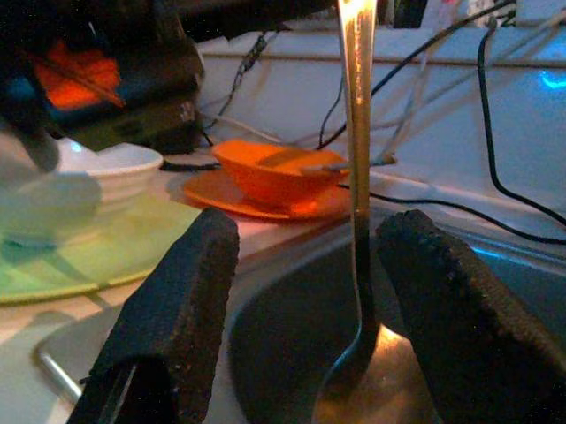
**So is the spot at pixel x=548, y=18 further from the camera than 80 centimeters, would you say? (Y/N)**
N

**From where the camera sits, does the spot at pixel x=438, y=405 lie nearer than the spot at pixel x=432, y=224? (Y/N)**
Y

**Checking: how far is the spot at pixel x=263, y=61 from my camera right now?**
about 61.6 centimeters

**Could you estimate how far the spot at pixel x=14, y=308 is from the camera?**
about 19.4 centimeters

